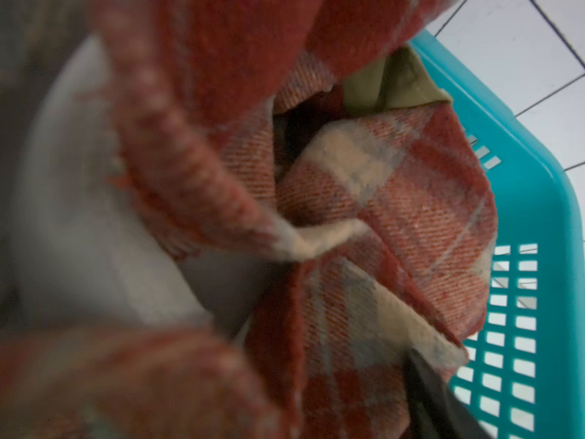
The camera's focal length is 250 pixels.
Q: What's the depth of the spot at (503,116) in this frame? Roughly is fine.
A: Around 13 cm
Q: Which is nearer to us in this shot, the spot at (395,197) or the spot at (551,99)?
A: The spot at (395,197)
Q: From the camera, how far is the spot at (390,384)? Roughly is fine.
A: Around 8 cm
Q: Which has the larger depth value, the spot at (414,57) or the basket near (547,212)?
A: The basket near (547,212)
Q: How far is the basket near (547,212) away from the spot at (395,197)? Roughly is fine.
A: Around 12 cm
Q: Looking at this photo, what's the depth of the spot at (567,201)? Roughly is fine.
A: Around 13 cm
Q: distance camera the spot at (402,139)
Roughly is fine.
A: Around 10 cm
